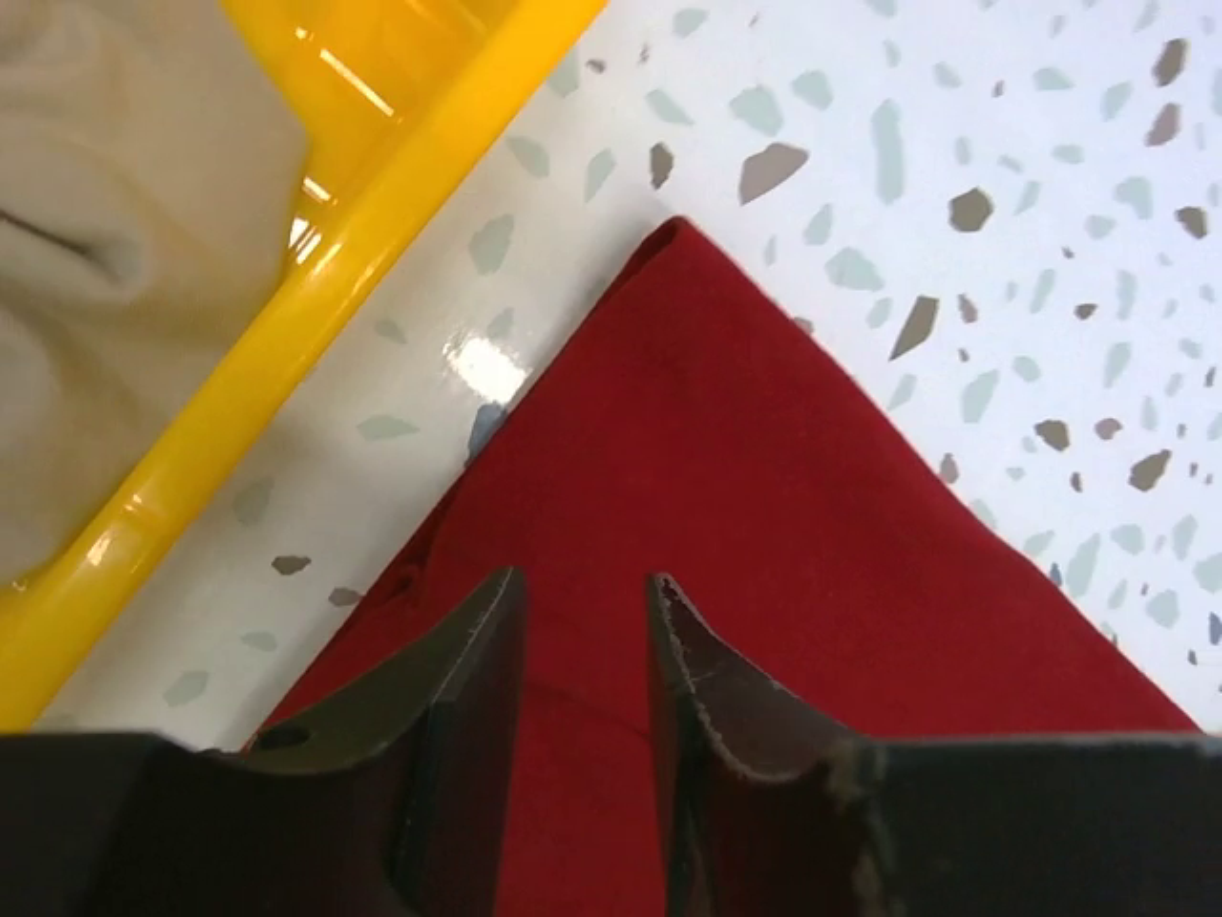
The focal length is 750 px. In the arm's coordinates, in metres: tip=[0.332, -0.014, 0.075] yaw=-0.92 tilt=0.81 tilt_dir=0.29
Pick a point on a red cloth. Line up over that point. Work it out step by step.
Red cloth: pixel (694, 444)
Where the gripper would land: (511, 530)
Error right in the image ~ 0.057 m
Error up in the image ~ 0.023 m
Image right, in the arm's axes = (cos(yaw), sin(yaw)) = (cos(-0.92), sin(-0.92)) = (0.606, -0.796)
Image up, in the arm's axes = (-sin(yaw), cos(yaw)) = (0.796, 0.606)
Move = error right * image right + error up * image up = 0.057 * (0.606, -0.796) + 0.023 * (0.796, 0.606) = (0.053, -0.031) m
New position = tip + move = (0.332, -0.014) + (0.053, -0.031) = (0.385, -0.045) m
Length of the move = sqrt(0.053**2 + (-0.031)**2) = 0.061 m
Lined up already (within 0.02 m)? 0.061 >= 0.02, so no
